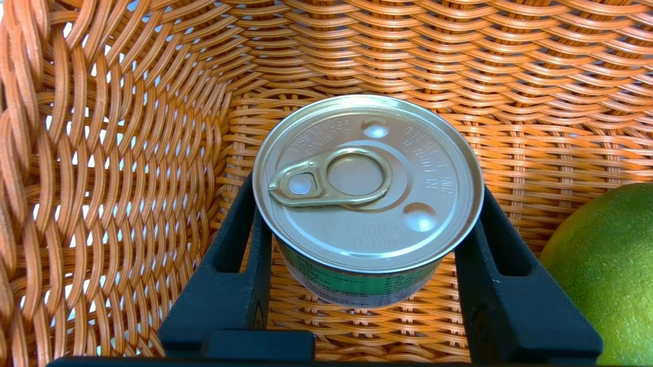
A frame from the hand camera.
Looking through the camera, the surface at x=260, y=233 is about 10 cm away.
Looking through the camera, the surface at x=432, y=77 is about 15 cm away.
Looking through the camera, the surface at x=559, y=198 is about 16 cm away.
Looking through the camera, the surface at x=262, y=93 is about 17 cm away.
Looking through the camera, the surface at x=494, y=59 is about 14 cm away.
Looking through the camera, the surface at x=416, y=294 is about 16 cm away.
